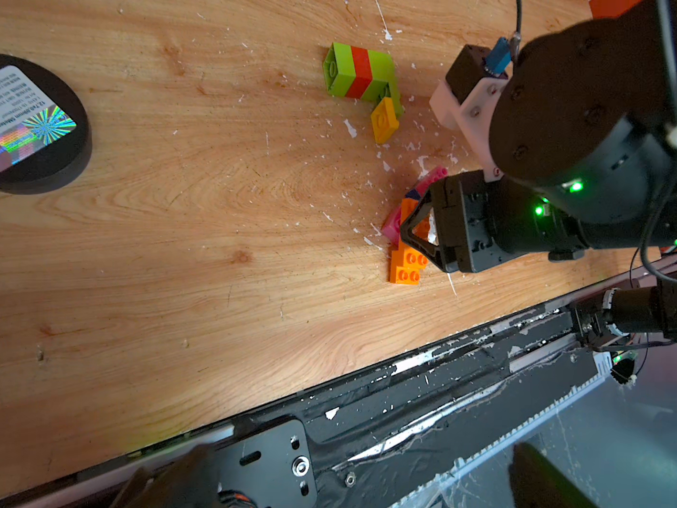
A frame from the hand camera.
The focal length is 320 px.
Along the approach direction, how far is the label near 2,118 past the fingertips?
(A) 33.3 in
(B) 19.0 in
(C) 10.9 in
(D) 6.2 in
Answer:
D
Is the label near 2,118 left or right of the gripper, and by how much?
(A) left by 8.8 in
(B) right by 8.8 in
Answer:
A
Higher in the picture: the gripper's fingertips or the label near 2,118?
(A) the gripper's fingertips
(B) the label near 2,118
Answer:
B
